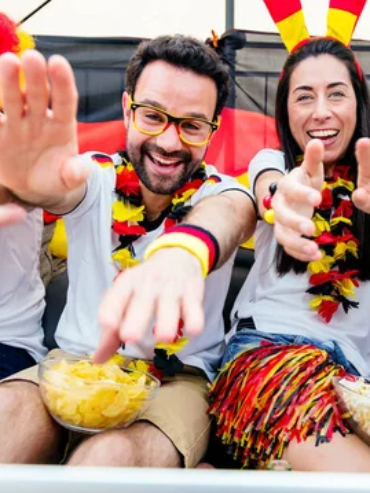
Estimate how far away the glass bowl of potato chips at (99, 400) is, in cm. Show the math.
Endpoints: (38, 377), (159, 386)
Actual size ≈ 24.5 cm
Size in pixels = √((159 − 38)² + (386 − 377)²) = 121 px
Focal length ≈ 560 px
Distance from the camera = focal length × actual size ÷ size in pixels = 560 × 24.5 ÷ 121 = 113.4 cm
